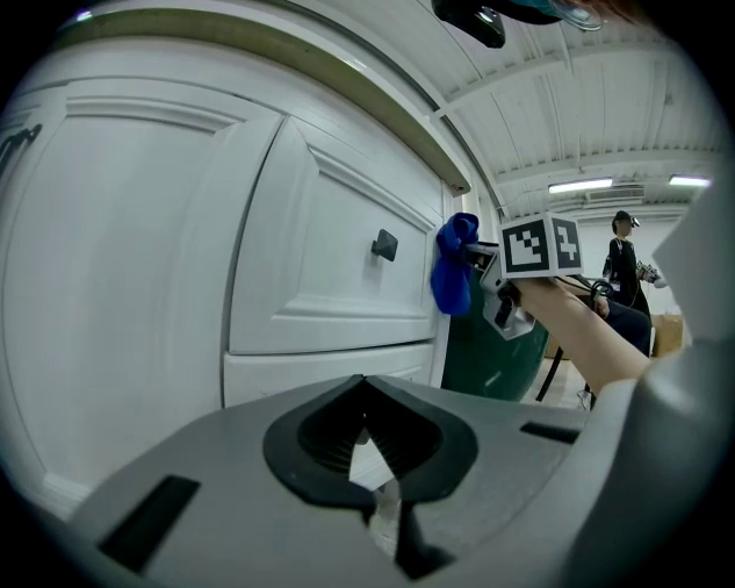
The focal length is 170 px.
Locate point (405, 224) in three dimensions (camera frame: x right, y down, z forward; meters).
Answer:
(0.056, -0.100, 0.240)

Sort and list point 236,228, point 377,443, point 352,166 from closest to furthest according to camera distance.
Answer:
point 377,443 < point 236,228 < point 352,166

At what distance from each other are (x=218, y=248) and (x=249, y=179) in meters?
0.06

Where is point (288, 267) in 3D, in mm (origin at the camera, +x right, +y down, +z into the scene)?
(-65, -22, 136)

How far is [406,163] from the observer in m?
0.24

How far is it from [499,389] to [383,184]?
2.996 feet

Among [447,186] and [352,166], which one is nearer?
[352,166]

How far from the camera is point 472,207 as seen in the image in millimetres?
2232

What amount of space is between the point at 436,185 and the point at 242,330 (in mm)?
379

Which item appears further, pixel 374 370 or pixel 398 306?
pixel 398 306

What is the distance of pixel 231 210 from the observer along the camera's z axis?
104mm

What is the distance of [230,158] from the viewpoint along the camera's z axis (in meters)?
0.10

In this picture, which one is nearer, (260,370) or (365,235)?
(260,370)

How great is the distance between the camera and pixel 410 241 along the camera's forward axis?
24.8 cm

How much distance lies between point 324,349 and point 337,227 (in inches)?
4.76

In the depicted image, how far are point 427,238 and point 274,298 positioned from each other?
0.25 metres

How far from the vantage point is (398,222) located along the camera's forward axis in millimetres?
230

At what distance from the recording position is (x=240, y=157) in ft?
0.33

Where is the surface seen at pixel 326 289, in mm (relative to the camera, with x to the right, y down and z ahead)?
(-39, -4, 164)

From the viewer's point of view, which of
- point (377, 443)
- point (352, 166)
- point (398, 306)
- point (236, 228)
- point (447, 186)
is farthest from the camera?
point (447, 186)

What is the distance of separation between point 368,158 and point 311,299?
0.18 m

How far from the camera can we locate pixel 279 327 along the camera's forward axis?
130 mm

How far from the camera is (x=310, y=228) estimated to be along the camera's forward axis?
150mm
